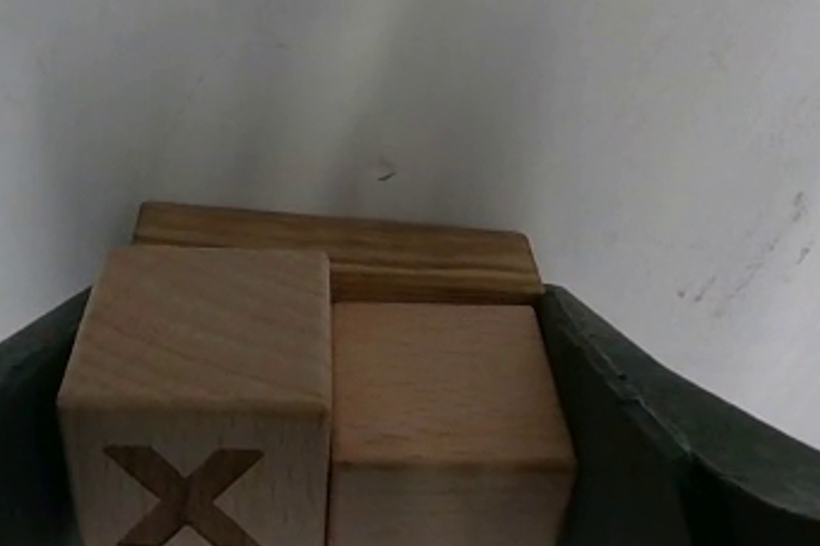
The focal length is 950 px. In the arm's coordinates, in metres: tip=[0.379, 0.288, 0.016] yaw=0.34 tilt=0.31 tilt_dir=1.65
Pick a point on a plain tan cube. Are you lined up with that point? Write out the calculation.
Plain tan cube: at (453, 453)
Going straight down, the gripper lands at: (329, 302)
Gap right in the picture ≈ 0.013 m
Gap up in the picture ≈ 0.011 m (as if seen from straight overhead; perspective puts the point's pixel below the landing spot)
Picture right, in the arm's axes = (cos(yaw), sin(yaw)) = (cos(0.34), sin(0.34)) = (0.943, 0.333)
Picture up, in the arm's axes = (-sin(yaw), cos(yaw)) = (-0.333, 0.943)
Move = gap right × picture right + gap up × picture up = 0.013 × (0.943, 0.333) + 0.011 × (-0.333, 0.943) = (0.009, 0.015) m
New position = tip + move = (0.379, 0.288) + (0.009, 0.015) = (0.388, 0.303) m
Length of the move = √(0.009² + 0.015²) = 0.017 m
Lined up (within 0.02 m)? 0.017 < 0.02, so yes
